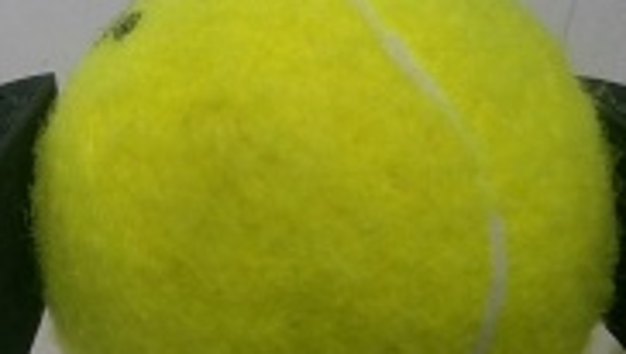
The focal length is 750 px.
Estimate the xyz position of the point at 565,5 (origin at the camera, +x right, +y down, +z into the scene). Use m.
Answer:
(0.064, -0.044, 0.195)

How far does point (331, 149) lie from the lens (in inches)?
2.59

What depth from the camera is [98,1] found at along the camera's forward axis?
0.539 ft

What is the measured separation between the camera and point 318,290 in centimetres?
6.7

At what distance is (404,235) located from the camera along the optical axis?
0.07 metres

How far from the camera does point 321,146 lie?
6.6 centimetres

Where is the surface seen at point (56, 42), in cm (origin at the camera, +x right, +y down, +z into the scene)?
(-5.5, -2.9, 15.6)

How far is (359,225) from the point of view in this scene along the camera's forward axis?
0.07m

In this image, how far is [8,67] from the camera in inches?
5.95

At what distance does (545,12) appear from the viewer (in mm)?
192

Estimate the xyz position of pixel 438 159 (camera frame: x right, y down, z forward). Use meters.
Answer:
(0.011, -0.002, 0.068)

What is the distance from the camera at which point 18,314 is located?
0.284ft
